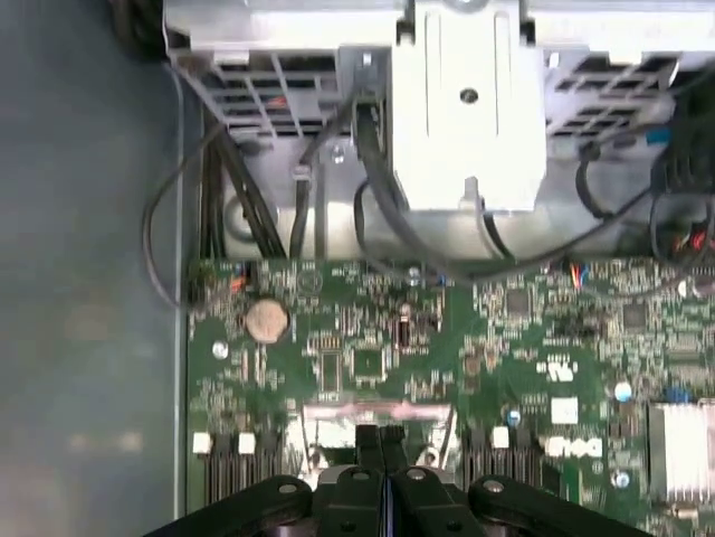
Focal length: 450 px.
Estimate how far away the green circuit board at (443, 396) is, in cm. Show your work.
Real size ≈ 25.1 cm
Opposite edges: (188, 390), (706, 403)
Size in the image = √((706 - 188)² + (403 - 390)²) = 518 px
Depth = focal length · real size / size in the image = 450 · 25.1 / 518 = 21.8 cm
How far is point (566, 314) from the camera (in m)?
0.22
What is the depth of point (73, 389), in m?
0.13
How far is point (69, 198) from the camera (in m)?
0.13
